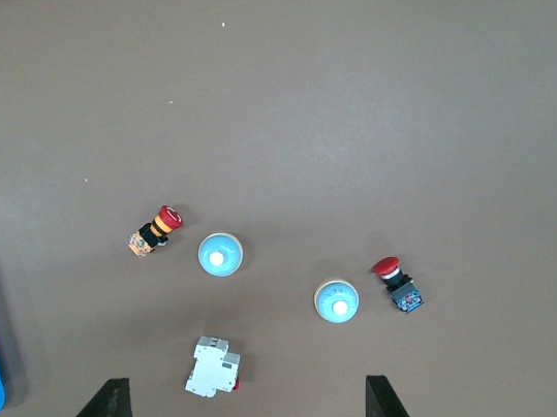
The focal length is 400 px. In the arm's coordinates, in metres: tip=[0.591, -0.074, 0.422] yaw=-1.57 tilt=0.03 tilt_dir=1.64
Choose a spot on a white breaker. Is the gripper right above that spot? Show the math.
White breaker: at (212, 365)
Going straight down, the gripper lands at: (274, 245)
Error right in the picture ~ -0.091 m
Error up in the picture ~ -0.172 m
Picture right, in the arm's axes = (cos(yaw), sin(yaw)) = (cos(-1.57), sin(-1.57)) = (0.001, -1.000)
Picture up, in the arm's axes = (-sin(yaw), cos(yaw)) = (1.000, 0.001)
Move = error right * picture right + error up * picture up = -0.091 * (0.001, -1.000) + (-0.172) * (1.000, 0.001) = (-0.172, 0.091) m
New position = tip + move = (0.591, -0.074) + (-0.172, 0.091) = (0.419, 0.017) m
Distance to move = sqrt((-0.172)**2 + 0.091**2) = 0.195 m
Lined up (within 0.02 m)? 0.195 >= 0.02, so no
